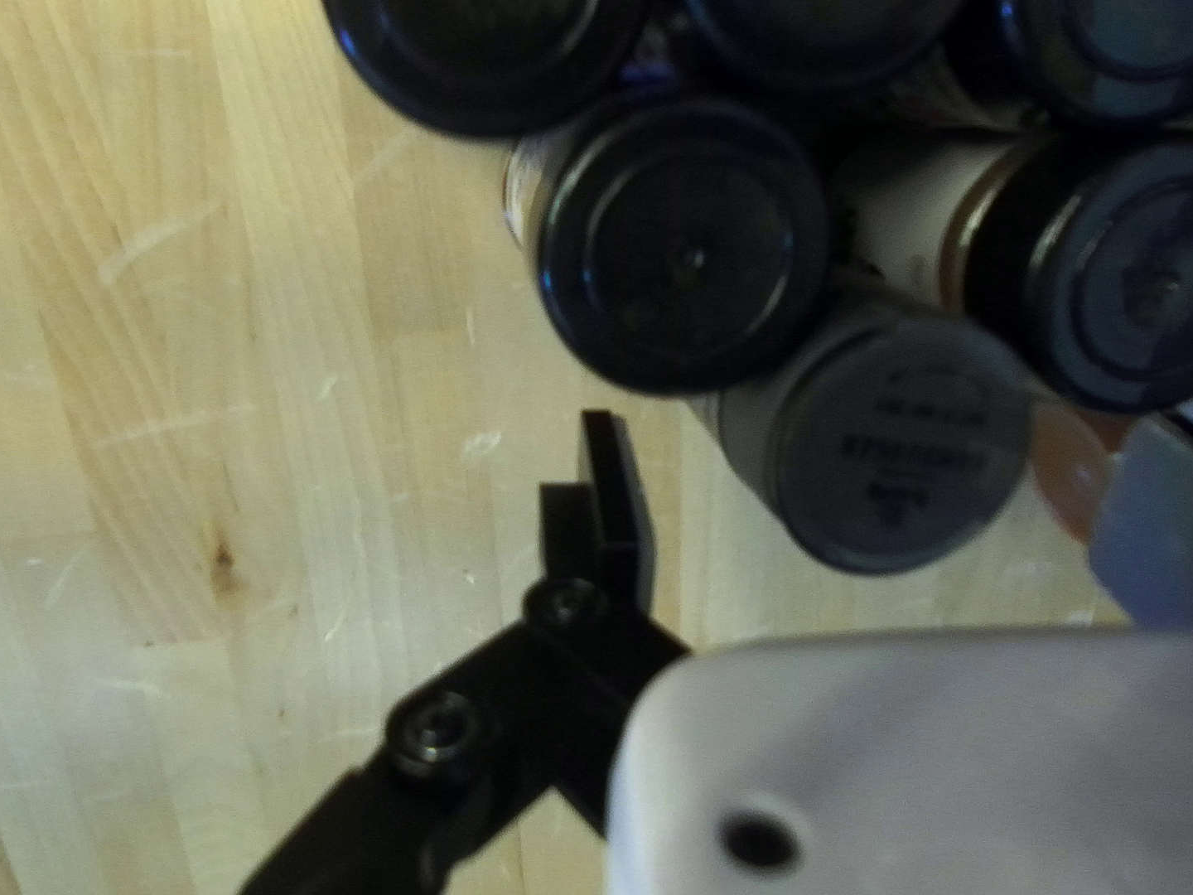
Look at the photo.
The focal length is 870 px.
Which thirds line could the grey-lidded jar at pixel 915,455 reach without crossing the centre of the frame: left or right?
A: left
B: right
B
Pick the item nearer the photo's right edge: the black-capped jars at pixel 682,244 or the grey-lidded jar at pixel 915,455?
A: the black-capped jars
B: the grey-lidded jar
B
